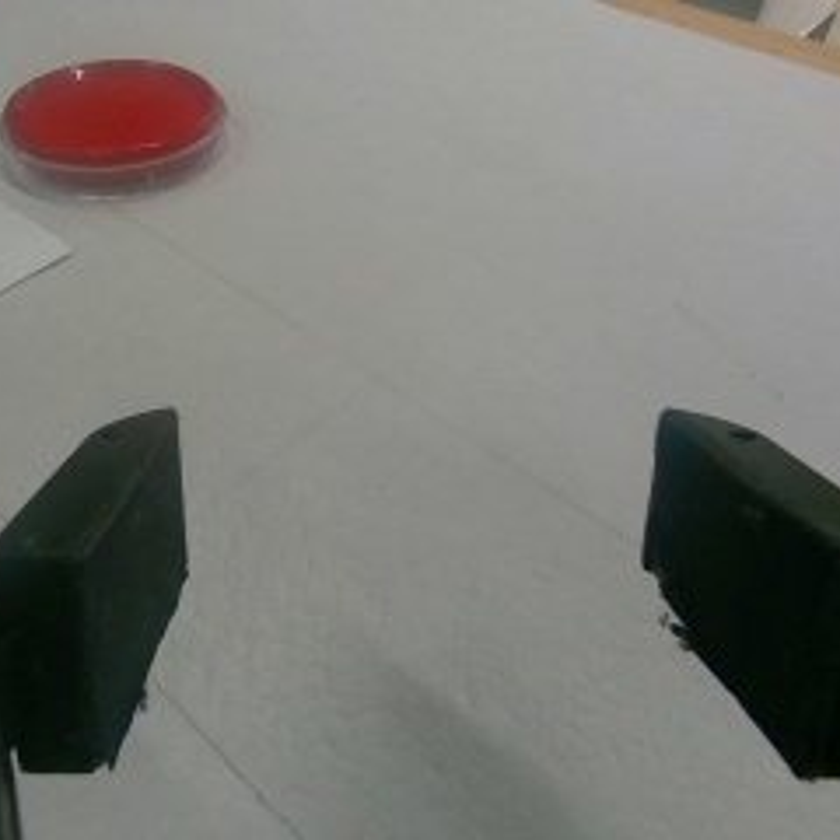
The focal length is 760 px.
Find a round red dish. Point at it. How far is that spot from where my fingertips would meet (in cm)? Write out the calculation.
Where the fingertips would meet: pixel (409, 463), depth: about 11.2 cm
Round red dish: pixel (110, 127), depth: about 26.4 cm
Forward = object depth - fingertip depth = 26.4 - 11.2 = 15.2 cm
Right of the fingertips: about -9.2 cm
Down from the fingertips: about -10.8 cm
Total distance = sqrt(forward^2 + right^2 + down^2) = sqrt(15.2^2 + (-9.2)^2 + (-10.8)^2) = 20.8 cm
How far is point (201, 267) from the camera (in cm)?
23.3
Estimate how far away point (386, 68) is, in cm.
33.7
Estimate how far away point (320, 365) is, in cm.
20.4
